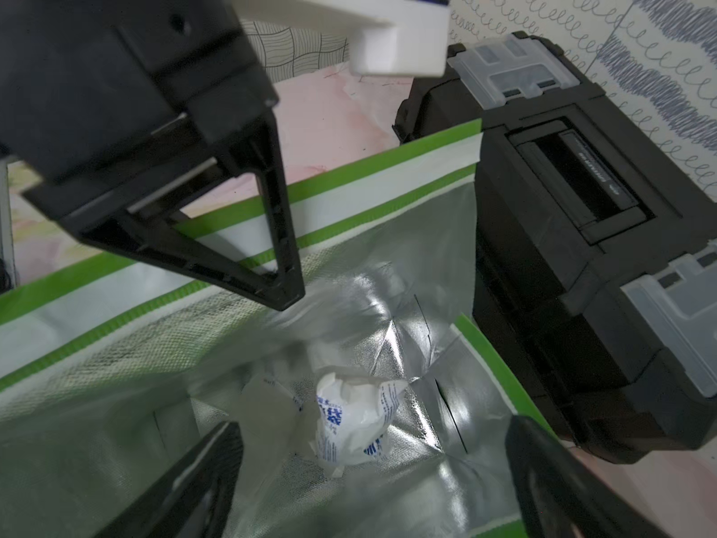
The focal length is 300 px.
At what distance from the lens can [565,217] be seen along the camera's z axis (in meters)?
0.242

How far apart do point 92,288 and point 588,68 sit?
53.4 centimetres

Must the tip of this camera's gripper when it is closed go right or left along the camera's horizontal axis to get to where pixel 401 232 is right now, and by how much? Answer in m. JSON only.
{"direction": "right", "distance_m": 0.021}

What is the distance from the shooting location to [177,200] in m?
0.097

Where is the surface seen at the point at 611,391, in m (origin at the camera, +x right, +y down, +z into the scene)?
(0.186, 0.084, 0.214)

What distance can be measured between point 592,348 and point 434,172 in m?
0.191

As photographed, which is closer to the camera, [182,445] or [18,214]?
[182,445]

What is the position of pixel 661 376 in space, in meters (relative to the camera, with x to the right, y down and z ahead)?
(0.206, 0.068, 0.197)

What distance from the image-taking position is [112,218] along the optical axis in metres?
0.087

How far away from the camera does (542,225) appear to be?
0.247m

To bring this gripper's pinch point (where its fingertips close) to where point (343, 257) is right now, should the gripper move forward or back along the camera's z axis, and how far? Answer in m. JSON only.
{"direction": "forward", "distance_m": 0.067}

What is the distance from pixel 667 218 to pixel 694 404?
143 millimetres

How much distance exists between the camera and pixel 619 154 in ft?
0.904

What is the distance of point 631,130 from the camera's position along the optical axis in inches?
11.35

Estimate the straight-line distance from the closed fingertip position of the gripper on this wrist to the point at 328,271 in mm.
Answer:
89

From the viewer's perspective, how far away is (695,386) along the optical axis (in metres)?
0.192

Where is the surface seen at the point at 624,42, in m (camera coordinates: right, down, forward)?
(0.311, -0.246, 0.330)

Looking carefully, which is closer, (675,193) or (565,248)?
(565,248)

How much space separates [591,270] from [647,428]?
10.7 centimetres

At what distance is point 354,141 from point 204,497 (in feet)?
1.664

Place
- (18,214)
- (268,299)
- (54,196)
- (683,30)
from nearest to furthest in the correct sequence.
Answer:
(54,196)
(268,299)
(683,30)
(18,214)

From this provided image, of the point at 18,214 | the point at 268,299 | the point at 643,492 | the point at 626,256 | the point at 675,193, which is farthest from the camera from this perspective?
the point at 18,214

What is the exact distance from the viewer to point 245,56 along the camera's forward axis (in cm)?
6.6

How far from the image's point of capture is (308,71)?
0.630 m

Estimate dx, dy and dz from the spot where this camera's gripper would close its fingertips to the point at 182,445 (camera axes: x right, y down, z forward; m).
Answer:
(-0.137, 0.075, 0.139)

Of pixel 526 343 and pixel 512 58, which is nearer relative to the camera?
pixel 526 343

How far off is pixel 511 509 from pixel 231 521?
0.194 meters
